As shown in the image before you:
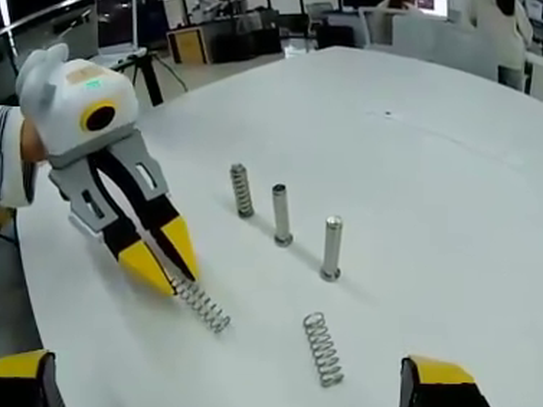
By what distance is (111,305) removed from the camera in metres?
0.231

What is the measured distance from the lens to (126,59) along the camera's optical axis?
550 mm

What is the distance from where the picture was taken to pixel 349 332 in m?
0.201

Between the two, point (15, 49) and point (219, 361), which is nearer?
point (219, 361)

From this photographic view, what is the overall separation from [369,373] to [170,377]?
13.7 centimetres

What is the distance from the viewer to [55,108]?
0.500 feet

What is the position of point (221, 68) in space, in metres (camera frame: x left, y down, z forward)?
(0.693, -2.058, 4.253)

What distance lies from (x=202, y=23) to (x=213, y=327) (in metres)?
5.300

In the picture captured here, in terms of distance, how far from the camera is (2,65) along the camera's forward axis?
3503 millimetres

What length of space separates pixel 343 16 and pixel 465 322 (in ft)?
16.478

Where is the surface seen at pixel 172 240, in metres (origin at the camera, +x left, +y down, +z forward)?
(0.073, 0.027, 0.215)

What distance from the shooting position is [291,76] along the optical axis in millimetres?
745

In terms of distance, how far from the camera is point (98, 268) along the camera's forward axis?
27.0cm

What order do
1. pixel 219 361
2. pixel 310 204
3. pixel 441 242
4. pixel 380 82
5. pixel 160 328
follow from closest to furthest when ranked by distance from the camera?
1. pixel 219 361
2. pixel 160 328
3. pixel 441 242
4. pixel 310 204
5. pixel 380 82

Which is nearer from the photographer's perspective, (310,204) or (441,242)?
(441,242)

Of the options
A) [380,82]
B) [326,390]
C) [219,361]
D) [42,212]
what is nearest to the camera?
[326,390]

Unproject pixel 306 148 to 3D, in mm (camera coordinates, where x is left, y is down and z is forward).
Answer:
(-49, -76, 420)

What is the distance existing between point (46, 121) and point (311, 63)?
2.749 ft

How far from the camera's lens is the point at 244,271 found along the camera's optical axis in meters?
0.256

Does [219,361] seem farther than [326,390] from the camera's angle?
Yes

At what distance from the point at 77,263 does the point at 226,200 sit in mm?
183

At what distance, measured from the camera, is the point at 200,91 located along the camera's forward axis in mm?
729

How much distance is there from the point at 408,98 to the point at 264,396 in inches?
23.80
